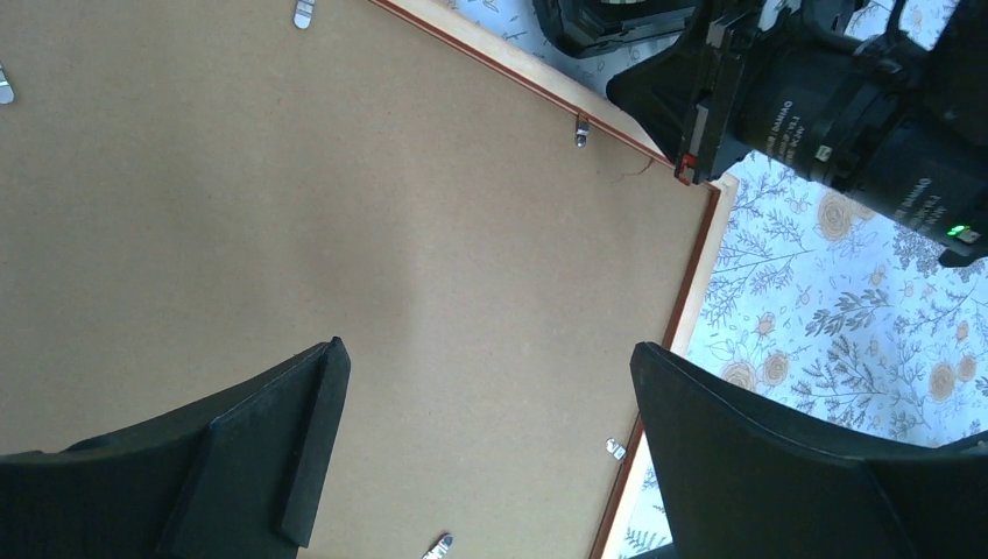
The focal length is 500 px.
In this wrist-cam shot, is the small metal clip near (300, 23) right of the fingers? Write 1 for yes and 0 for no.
0
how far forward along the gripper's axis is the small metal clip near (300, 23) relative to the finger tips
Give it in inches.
approx. 8 in
